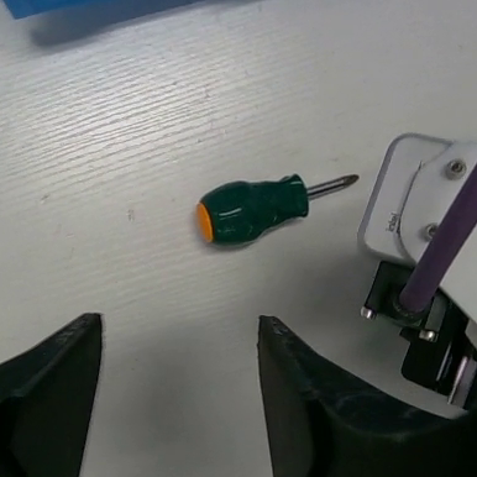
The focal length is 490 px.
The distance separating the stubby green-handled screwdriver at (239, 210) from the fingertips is twelve centimetres.
